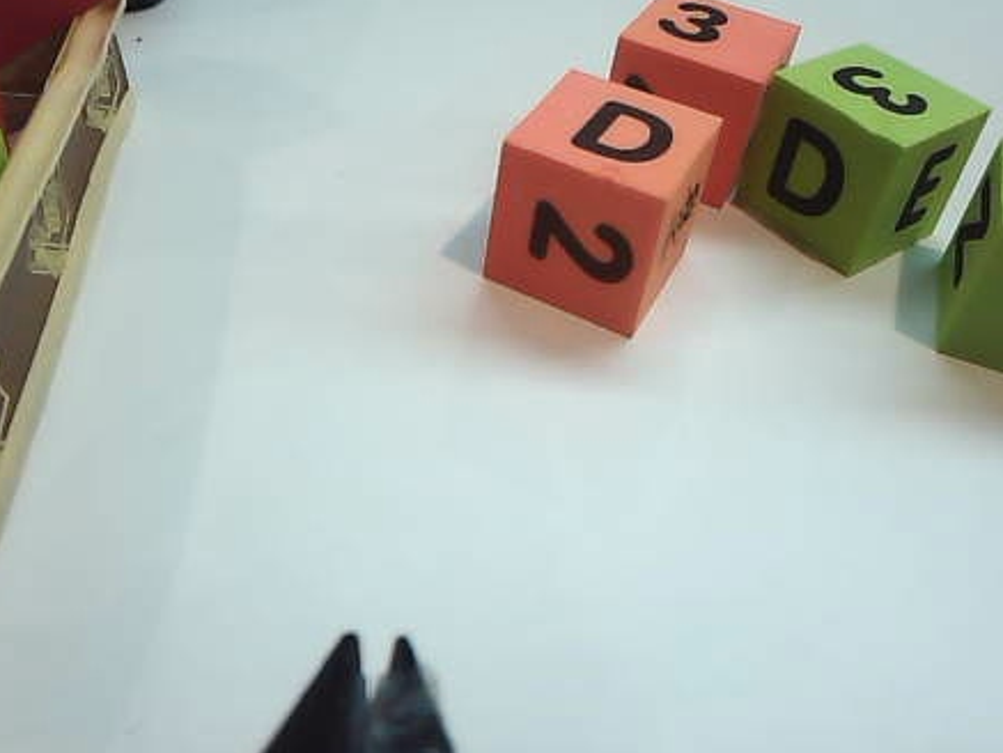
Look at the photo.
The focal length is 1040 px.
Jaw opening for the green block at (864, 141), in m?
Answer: around 0.069 meters
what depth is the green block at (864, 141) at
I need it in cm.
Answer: around 31.9 centimeters
